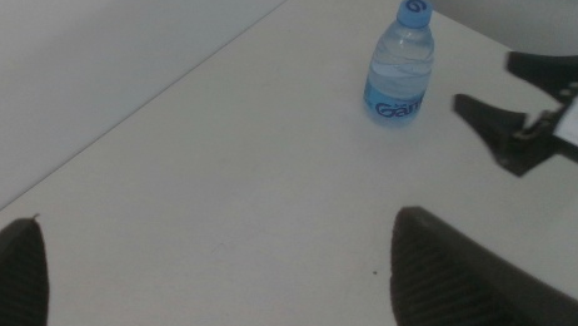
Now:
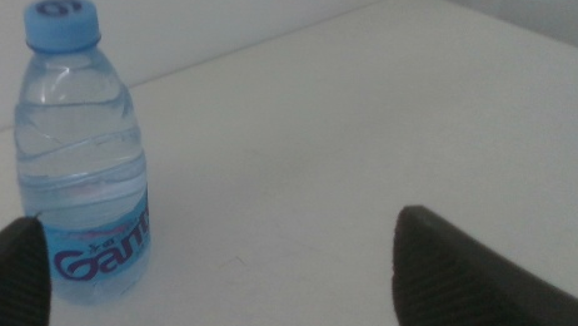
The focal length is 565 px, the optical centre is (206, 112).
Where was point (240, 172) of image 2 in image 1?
[220, 186]
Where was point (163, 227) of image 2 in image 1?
[180, 236]
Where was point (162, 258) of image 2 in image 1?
[183, 258]
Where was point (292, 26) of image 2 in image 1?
[242, 33]
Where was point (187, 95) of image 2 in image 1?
[176, 123]
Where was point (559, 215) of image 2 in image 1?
[412, 185]
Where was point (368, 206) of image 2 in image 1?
[299, 199]
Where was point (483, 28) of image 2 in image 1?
[383, 10]
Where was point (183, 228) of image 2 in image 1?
[192, 235]
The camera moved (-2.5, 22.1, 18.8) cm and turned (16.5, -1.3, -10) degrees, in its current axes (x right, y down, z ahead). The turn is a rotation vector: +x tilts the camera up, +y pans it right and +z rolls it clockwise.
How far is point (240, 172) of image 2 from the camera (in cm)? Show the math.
Same point in image 1: (220, 186)
Lens distortion: small
With the camera's turn undone = (220, 186) rotated by (-16.5, 1.3, 10) degrees = (205, 365)
Shift in y = 365 - 172 = 193 px
Pixels from centre = 365 - 112 = 253 px
Depth = (focal length × move down - pixels from centre × move ahead) / shift = (565 × 22.1 - 253 × 18.8) / 193 = (12486.5 - 4756.4) / 193 = 7730.1 / 193 = 40.1 cm
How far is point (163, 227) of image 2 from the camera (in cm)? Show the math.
Same point in image 1: (180, 236)
Lens distortion: small
With the camera's turn undone = (180, 236) rotated by (-16.5, 1.3, 10) degrees = (152, 416)
Shift in y = 416 - 227 = 189 px
Pixels from centre = 416 - 112 = 304 px
Depth = (focal length × move down - pixels from centre × move ahead) / shift = (565 × 22.1 - 304 × 18.8) / 189 = (12486.5 - 5715.2) / 189 = 6771.3 / 189 = 35.8 cm
